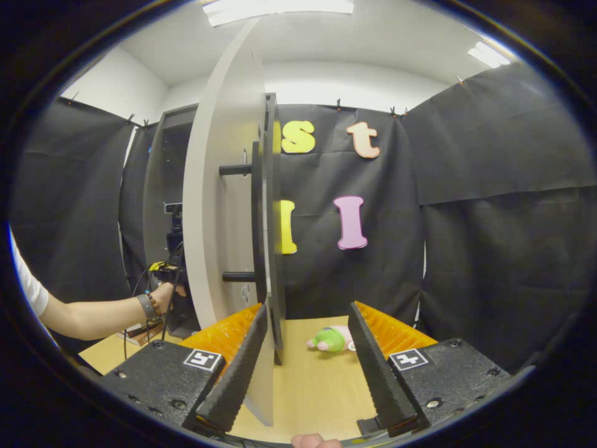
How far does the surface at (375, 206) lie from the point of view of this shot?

It's 0.99 meters away.

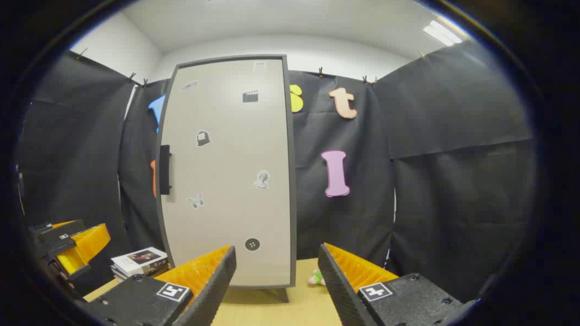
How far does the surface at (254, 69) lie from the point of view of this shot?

It's 0.46 meters away.

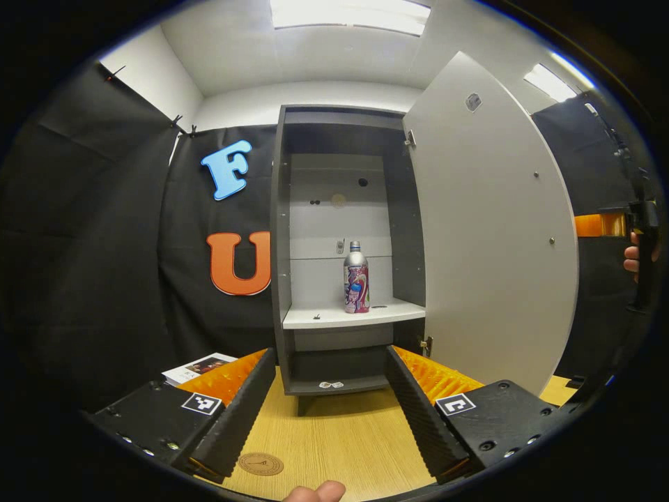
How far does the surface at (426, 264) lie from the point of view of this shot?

It's 0.50 meters away.

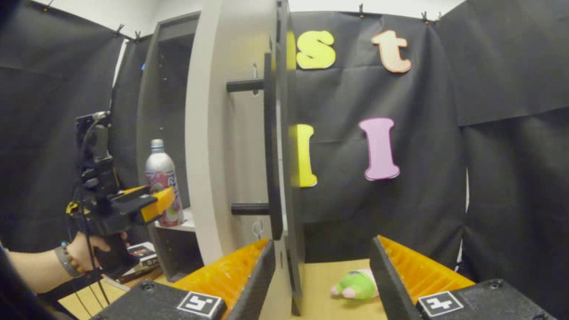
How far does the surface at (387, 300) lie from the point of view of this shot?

It's 0.09 meters away.

